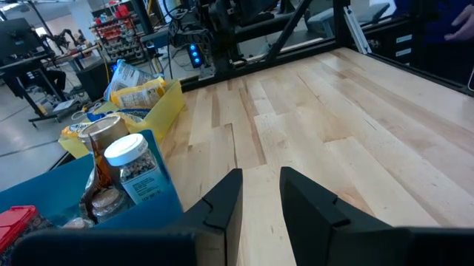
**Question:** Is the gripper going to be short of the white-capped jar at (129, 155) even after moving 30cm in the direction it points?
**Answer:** no

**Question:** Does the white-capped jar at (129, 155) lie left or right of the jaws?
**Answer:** left

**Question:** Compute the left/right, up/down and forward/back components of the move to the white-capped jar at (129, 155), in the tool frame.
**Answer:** left: 12.7cm, then down: 5.1cm, then forward: 13.3cm

